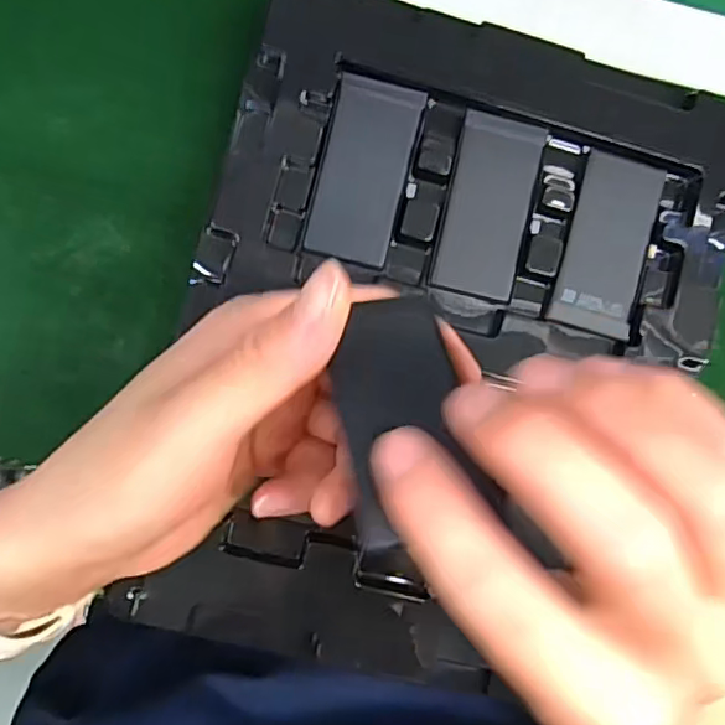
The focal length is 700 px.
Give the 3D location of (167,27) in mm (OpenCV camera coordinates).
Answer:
(-92, -160, 334)

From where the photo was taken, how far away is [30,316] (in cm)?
32.9

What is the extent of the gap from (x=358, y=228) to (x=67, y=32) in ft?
0.57

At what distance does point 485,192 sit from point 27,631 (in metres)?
0.24

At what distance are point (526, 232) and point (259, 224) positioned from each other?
0.370ft

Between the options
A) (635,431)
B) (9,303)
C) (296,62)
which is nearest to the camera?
(635,431)

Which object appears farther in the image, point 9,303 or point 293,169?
point 9,303

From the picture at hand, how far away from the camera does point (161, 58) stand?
1.099 feet

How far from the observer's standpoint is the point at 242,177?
0.936ft

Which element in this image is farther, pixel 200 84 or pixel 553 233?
pixel 200 84

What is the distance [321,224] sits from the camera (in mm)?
291

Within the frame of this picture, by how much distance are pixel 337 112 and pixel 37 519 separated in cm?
19.0

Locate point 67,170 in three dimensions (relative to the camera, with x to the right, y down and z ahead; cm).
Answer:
(-13.7, -9.0, 33.1)

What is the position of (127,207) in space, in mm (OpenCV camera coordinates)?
(-110, -73, 333)

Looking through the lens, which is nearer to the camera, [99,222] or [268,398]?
[268,398]

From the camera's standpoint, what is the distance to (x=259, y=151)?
0.940ft

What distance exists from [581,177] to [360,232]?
100 millimetres

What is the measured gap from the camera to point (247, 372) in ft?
0.59

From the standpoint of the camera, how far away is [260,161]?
28.6cm

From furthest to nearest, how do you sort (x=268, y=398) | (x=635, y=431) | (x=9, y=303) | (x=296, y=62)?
(x=9, y=303)
(x=296, y=62)
(x=268, y=398)
(x=635, y=431)

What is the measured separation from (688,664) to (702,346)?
0.593ft

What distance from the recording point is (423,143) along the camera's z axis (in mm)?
293

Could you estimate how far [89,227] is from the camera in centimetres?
33.1
